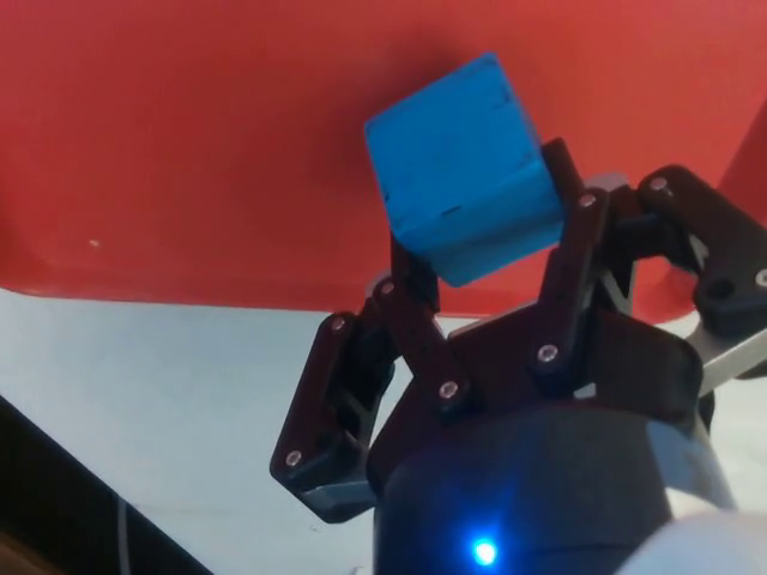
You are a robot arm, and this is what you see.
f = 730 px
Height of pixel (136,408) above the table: 0.0 cm.
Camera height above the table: 25.2 cm.
